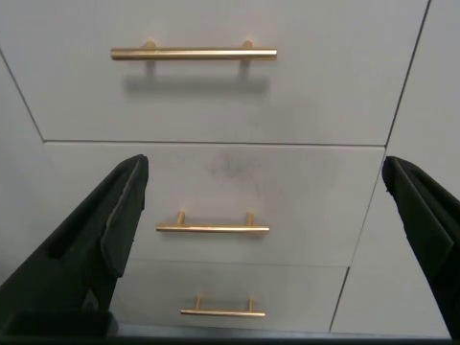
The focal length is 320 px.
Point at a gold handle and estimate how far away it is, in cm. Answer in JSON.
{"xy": [244, 53], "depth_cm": 26.3}
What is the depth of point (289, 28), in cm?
27.5
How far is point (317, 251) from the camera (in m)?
0.471
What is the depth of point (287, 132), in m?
0.343
